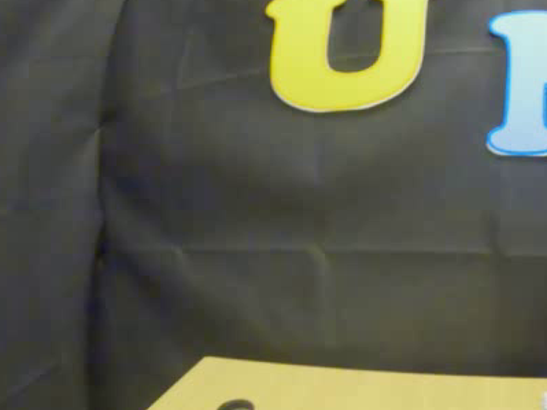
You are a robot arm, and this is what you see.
<question>Estimate how far from the lens the surface at <372, 370> is. Answer in a sentence.</question>
<answer>In camera coordinates, the surface at <372, 370> has a depth of 0.825 meters.</answer>
<question>How far is the surface at <523, 354> away from the surface at <387, 10>? Answer in a sentence.</question>
<answer>The distance of the surface at <523, 354> from the surface at <387, 10> is about 0.857 meters.</answer>
<question>I wonder if the surface at <505, 114> is further away from the camera than the surface at <298, 19>.</question>
<answer>No</answer>
<question>What's the range from the camera to the surface at <523, 354>? Answer in a sentence.</question>
<answer>The distance between the lens and the surface at <523, 354> is 0.676 meters.</answer>
<question>Please estimate how far the surface at <143, 370> lies from the surface at <505, 114>. Answer in a sentence.</question>
<answer>The surface at <505, 114> lies at a distance from the surface at <143, 370> of about 1.123 meters.</answer>
<question>Which one is closer to the lens, the surface at <488, 391> or the surface at <387, 10>, in this image? Answer in a sentence.</question>
<answer>Between the surface at <488, 391> and the surface at <387, 10>, the one that comes first in depth is the surface at <488, 391>.</answer>
